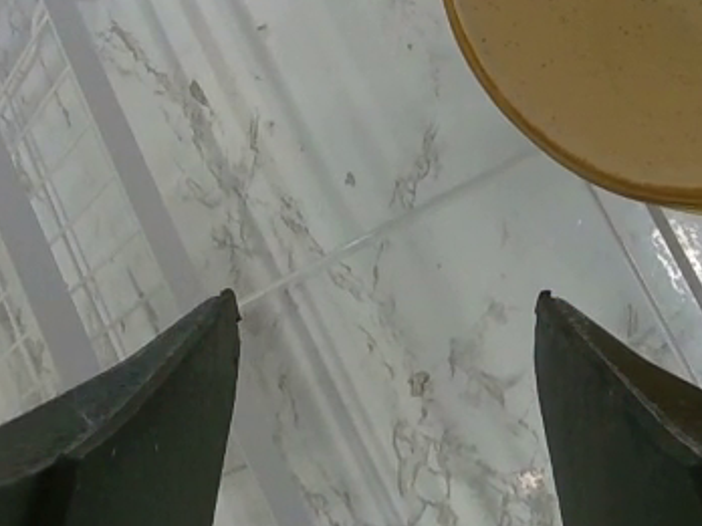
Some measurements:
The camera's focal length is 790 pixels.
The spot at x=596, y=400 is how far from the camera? That's 0.104 m.
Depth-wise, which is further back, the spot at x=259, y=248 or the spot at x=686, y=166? The spot at x=259, y=248 is further away.
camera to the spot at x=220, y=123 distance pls Estimated at 0.348 m.
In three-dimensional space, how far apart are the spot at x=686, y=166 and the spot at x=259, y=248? Around 0.228 m, point to point.
